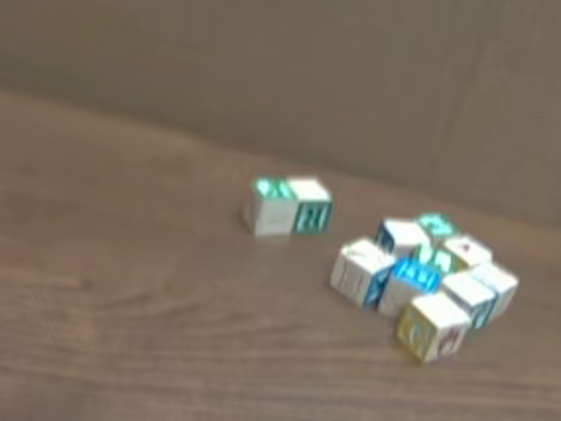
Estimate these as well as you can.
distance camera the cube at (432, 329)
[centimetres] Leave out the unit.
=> 39.4
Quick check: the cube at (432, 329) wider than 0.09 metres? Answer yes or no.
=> no
